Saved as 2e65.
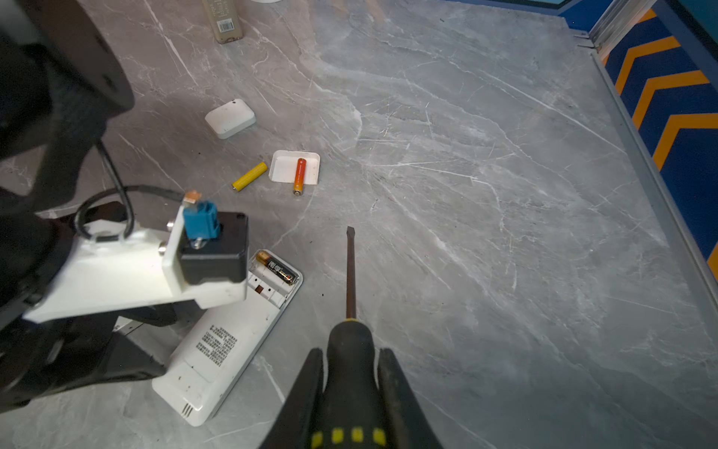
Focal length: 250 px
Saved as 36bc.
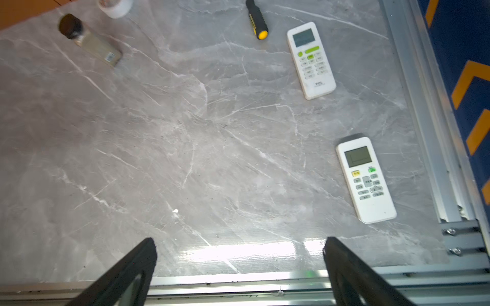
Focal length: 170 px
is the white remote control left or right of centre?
right
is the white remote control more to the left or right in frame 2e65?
left
